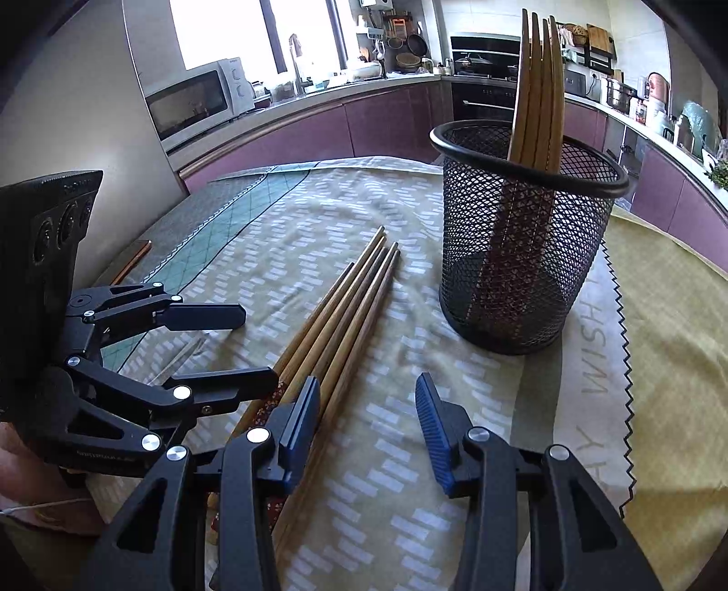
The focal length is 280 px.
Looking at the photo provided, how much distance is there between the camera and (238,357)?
0.524 ft

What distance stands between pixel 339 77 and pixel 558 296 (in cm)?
208.0

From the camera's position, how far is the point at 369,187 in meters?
0.271

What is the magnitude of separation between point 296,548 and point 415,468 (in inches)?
2.55

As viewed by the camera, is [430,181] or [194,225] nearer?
[430,181]

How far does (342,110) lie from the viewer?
0.892m

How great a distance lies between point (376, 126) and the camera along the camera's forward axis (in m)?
1.136

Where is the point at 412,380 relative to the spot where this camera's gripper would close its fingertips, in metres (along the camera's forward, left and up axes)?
(0.003, -0.021, 0.004)

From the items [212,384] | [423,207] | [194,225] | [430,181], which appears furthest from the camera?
[194,225]

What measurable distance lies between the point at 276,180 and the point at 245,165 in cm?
42.5

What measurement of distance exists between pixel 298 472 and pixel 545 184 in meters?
0.111

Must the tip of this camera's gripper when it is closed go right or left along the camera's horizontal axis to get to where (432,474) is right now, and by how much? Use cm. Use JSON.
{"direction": "right", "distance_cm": 2.7}

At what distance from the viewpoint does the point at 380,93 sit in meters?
1.058

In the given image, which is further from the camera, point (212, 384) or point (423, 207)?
point (423, 207)

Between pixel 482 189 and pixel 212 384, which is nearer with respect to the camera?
pixel 482 189

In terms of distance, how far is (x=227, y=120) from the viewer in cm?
70.1

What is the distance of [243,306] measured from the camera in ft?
0.621

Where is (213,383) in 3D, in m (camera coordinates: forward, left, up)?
(0.107, 0.067, -0.030)

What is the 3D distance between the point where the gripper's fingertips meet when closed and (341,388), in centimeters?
1.4

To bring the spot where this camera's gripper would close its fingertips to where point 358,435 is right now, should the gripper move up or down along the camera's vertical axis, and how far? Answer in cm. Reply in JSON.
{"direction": "down", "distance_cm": 1.9}

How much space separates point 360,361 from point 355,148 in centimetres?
116.9

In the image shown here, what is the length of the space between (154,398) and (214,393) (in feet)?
0.093

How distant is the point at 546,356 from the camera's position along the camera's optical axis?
125 millimetres

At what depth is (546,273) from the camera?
0.303 feet

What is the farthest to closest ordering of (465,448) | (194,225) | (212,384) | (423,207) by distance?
(194,225) → (423,207) → (212,384) → (465,448)

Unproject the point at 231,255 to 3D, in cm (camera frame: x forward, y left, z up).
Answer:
(23.7, 12.6, 5.5)

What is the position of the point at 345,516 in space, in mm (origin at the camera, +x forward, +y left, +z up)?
(95, 9, -85)
